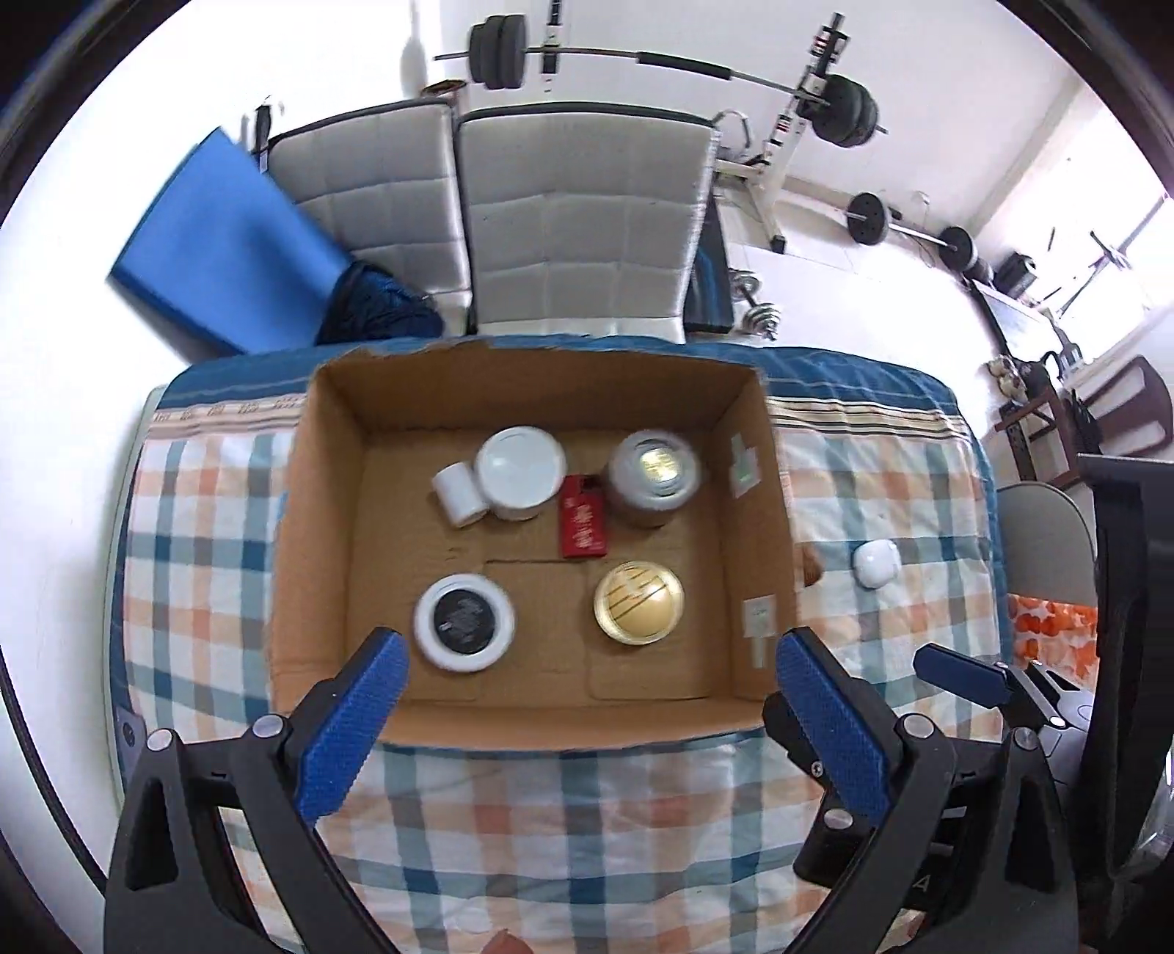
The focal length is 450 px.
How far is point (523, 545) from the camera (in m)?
0.361
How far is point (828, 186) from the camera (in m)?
1.666
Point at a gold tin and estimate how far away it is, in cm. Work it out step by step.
Location: (637, 597)
Opposite edges: (593, 603), (683, 603)
Apparent size = 683 - 593 = 90 px
Actual size: about 6.7 cm
Depth = focal length * actual size / apparent size = 450 * 6.7 / 90 = 33.5 cm
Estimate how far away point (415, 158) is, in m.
0.544
